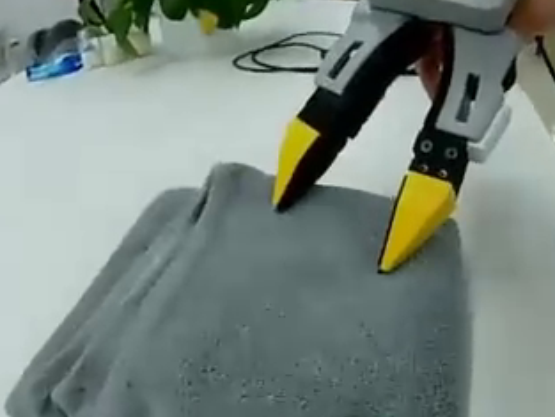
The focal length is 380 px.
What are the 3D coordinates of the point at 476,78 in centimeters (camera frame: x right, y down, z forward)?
(9.3, -6.6, 15.7)

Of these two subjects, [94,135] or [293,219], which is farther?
[94,135]

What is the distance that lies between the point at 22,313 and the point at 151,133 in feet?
0.760

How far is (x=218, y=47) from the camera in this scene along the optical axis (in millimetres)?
692

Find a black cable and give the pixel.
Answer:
(281, 54)

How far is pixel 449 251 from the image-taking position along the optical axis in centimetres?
17.2

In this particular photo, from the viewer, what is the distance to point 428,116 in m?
0.167

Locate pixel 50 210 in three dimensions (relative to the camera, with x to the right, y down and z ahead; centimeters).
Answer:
(-19.2, -0.6, 27.9)

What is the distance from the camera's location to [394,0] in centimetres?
16.9

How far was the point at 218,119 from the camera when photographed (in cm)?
39.2

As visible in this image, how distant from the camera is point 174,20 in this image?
1.718 feet

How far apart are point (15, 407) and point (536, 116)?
637mm

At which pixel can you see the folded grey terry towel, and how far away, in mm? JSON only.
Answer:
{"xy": [273, 343], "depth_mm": 136}

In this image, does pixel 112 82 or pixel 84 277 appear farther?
pixel 112 82

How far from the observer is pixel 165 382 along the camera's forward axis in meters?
0.122

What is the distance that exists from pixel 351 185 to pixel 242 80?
288mm

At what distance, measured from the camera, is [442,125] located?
6.30 inches

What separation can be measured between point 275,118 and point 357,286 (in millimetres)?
268

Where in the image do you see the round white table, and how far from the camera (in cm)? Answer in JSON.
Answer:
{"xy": [6, 208], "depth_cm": 29.0}

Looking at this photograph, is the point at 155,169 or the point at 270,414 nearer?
the point at 270,414
